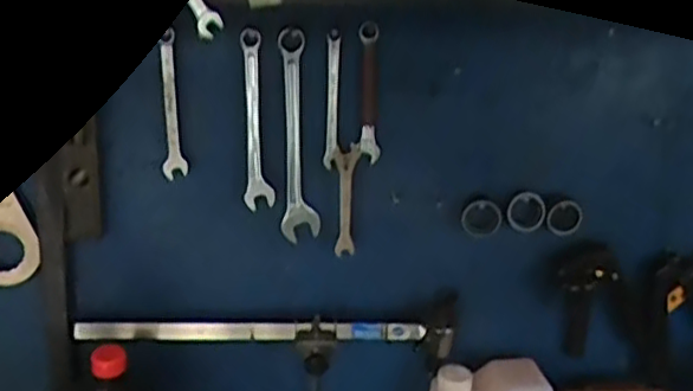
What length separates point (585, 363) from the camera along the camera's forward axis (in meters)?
0.888

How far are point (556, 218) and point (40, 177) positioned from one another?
1.723ft

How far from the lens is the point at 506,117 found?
1.043 metres

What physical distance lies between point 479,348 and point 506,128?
12.90 inches

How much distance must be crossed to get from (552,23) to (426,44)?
0.177m

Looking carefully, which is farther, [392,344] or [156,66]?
[392,344]

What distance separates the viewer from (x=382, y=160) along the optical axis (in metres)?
0.752

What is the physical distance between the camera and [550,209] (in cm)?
76.7

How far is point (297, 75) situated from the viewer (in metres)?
0.707

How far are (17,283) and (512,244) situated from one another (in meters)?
0.523

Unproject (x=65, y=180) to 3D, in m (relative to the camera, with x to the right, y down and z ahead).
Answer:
(-0.276, -0.015, 0.714)

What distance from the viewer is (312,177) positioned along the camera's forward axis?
2.439 feet

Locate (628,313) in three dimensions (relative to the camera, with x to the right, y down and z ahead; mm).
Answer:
(319, 133, 821)

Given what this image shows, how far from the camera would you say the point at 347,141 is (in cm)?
73.4

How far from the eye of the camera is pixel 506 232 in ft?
2.564

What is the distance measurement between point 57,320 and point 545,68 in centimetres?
61.0

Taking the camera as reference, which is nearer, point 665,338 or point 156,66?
point 156,66

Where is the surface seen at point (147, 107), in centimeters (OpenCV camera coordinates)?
(-19.3, -8.5, 70.5)

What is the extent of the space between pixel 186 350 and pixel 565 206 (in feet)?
1.414

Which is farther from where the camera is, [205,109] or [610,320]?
[610,320]

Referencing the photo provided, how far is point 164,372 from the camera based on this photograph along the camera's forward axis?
2.574 feet
